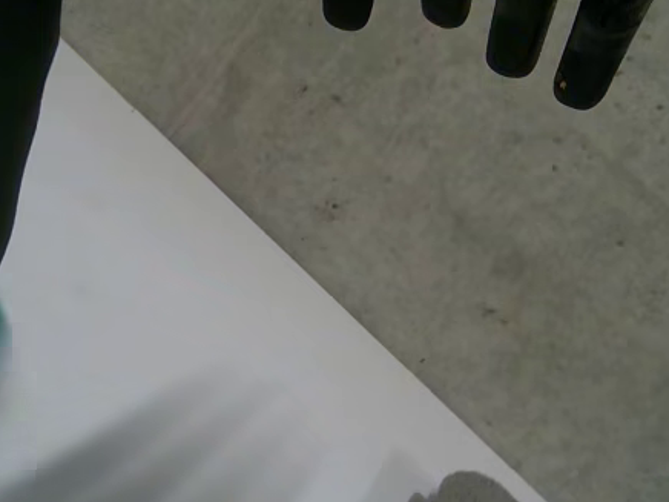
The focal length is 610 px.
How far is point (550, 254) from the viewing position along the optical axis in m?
0.623

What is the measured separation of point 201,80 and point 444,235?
0.334m

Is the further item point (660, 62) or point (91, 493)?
point (660, 62)

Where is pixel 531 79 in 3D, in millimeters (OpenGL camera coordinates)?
(199, 174, -610)

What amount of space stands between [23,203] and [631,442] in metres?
0.601

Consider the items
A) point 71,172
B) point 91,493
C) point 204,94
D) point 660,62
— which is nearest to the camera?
point 91,493

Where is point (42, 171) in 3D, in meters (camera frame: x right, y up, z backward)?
(-0.214, 0.059, -0.438)

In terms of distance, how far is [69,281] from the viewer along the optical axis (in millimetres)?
358

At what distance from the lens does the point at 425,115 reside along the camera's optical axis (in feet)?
2.107

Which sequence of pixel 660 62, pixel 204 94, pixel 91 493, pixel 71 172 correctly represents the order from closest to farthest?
pixel 91 493
pixel 71 172
pixel 660 62
pixel 204 94

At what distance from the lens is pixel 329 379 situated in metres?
0.502

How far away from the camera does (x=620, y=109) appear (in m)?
0.592

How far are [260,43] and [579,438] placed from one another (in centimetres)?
55.1

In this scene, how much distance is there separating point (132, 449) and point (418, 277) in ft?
1.384

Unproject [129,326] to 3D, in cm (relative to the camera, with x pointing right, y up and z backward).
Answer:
(-12.5, -4.6, -36.6)

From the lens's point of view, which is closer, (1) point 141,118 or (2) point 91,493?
(2) point 91,493

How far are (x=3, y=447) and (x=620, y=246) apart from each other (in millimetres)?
560

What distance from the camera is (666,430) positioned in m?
0.611

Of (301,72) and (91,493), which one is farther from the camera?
(301,72)

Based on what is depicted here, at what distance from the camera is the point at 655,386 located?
60.9 cm

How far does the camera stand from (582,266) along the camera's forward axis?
0.616 m

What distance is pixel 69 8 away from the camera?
74.4 cm

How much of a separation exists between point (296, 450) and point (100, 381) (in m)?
0.137
